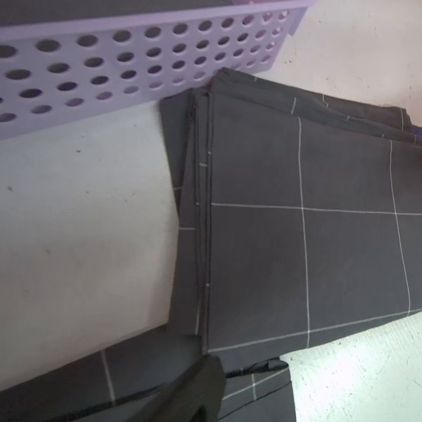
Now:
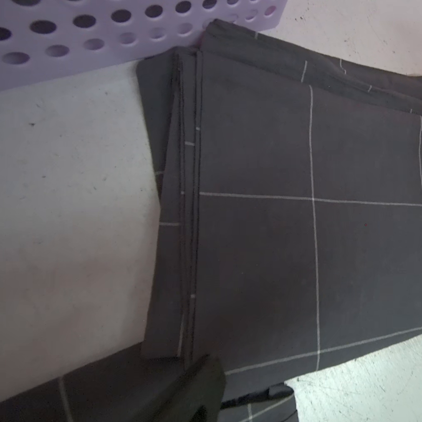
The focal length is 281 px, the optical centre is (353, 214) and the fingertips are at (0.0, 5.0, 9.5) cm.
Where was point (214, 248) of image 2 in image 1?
[223, 247]
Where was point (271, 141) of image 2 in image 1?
[268, 162]
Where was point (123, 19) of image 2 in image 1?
[156, 71]
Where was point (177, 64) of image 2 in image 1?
[192, 103]
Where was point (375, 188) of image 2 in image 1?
[354, 199]
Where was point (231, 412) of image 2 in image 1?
[237, 380]
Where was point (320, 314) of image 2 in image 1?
[309, 300]
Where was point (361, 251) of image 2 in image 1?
[343, 250]
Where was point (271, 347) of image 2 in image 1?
[270, 326]
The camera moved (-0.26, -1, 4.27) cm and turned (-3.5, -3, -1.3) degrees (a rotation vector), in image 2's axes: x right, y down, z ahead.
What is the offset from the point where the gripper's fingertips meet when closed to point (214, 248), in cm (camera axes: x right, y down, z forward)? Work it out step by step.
In image 1: (223, 247)
Lens distortion: small
Corrected for the turn = (223, 247) rotated by (3.5, 3, 1.3) degrees = (241, 226)
Disparity in x = 241 - 214 = 27 px
Pixels from centre = 241 - 353 = -112 px
Depth = (focal length * move right - pixels from centre * move ahead) / disparity = (281 * (-0.26) - (-112) * 4.27) / 27 = (-73.06 - (-478.24)) / 27 = 405.18 / 27 = 15.0 cm
Right of the camera = (x - centre x) * depth / focal length = (214 - 353) * 15.0 / 281 = -7.4 cm
Down from the camera = (y - centre y) * depth / focal length = (248 - 214) * 15.0 / 281 = 1.8 cm
From the fingertips = (right, down, depth) - fingertips = (-7.4, 1.8, 15.0) - (0.0, 5.0, 9.5) = (-7.4, -3.2, 5.5) cm
Between the fingers? no
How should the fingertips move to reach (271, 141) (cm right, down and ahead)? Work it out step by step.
In image 1: (268, 162)
Lens distortion: small
Corrected for the turn = (268, 162) rotated by (3.5, 3, 1.3) degrees = (284, 143)
Disparity in x = 284 - 271 = 13 px
Pixels from centre = 284 - 353 = -69 px
Depth = (focal length * move right - pixels from centre * move ahead) / disparity = (281 * (-0.26) - (-69) * 4.27) / 13 = (-73.06 - (-294.63)) / 13 = 221.57 / 13 = 17.0 cm
Right of the camera ≈ -4.9 cm
Down from the camera ≈ -4.2 cm
From the fingertips = (right, down, depth) - fingertips = (-4.9, -4.2, 17.0) - (0.0, 5.0, 9.5) = (-4.9, -9.2, 7.5) cm
Between the fingers? no
